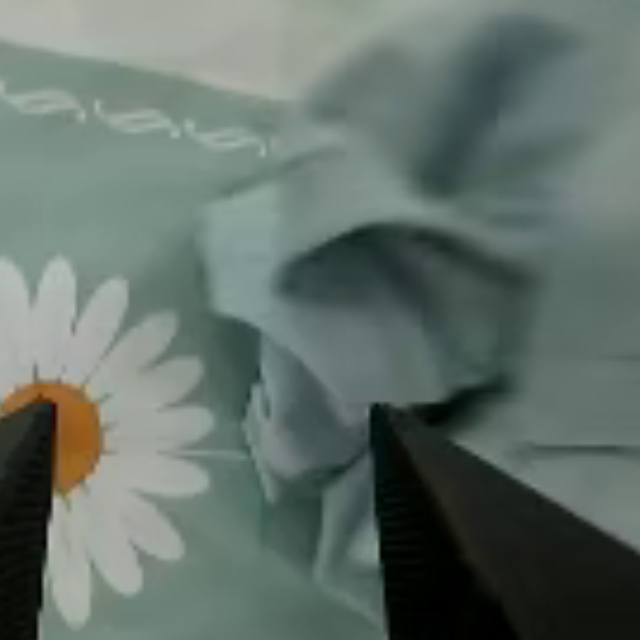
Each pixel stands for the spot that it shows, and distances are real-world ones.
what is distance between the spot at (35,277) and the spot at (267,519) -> Straight-line distance, the spot at (35,277) to the spot at (267,519): 0.118 m.
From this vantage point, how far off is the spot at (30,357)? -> The camera sees the spot at (30,357) at a depth of 0.362 m.
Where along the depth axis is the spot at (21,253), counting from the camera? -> The distance between the lens and the spot at (21,253) is 0.363 m.
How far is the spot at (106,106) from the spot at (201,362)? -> In the real scene, the spot at (106,106) and the spot at (201,362) are separated by 0.094 m, point to point.
